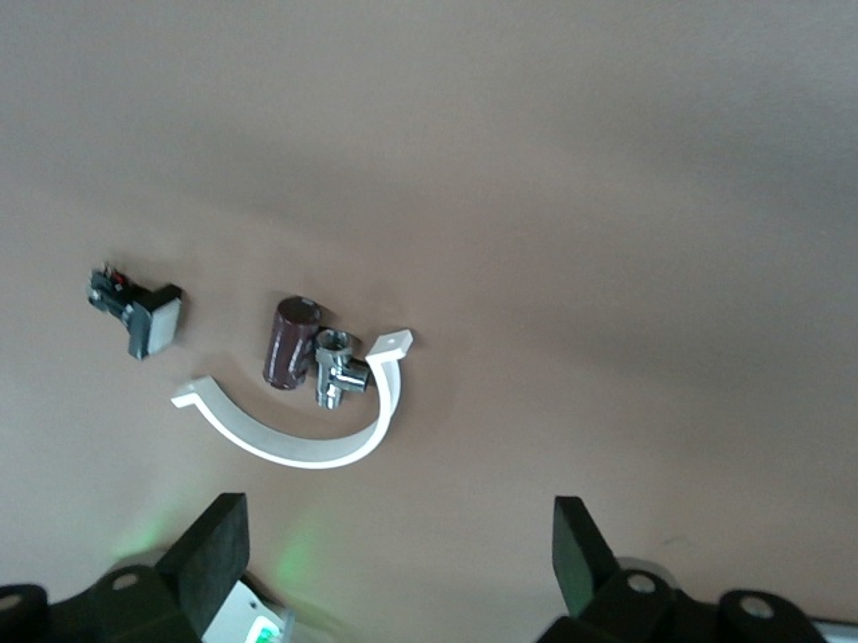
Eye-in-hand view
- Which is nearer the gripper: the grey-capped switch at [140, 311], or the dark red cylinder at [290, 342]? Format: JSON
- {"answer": "dark red cylinder"}
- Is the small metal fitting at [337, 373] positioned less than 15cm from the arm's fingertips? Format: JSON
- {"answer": false}
